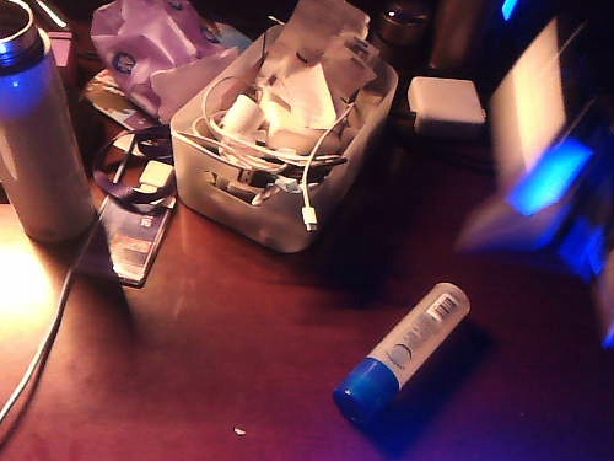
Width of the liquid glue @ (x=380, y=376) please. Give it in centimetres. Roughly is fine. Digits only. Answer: 4
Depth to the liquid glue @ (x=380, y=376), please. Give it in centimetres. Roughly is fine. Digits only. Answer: 44
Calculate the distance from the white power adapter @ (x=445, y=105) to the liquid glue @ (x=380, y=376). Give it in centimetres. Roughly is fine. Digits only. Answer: 37
